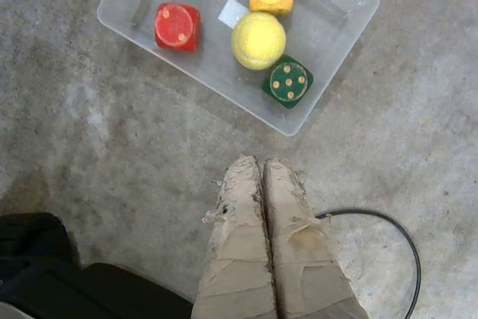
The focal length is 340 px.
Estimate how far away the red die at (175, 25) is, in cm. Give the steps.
True span ~ 5.3 cm
Edges: (155, 23), (200, 29)
Apparent span = sqrt((200 - 155)**2 + (29 - 23)**2) = 45 px
Distance from the camera = focal length * true span / apparent span = 340 * 5.3 / 45 = 40.0 cm
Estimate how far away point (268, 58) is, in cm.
39.5
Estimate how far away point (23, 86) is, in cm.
47.3
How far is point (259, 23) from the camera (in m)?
0.38
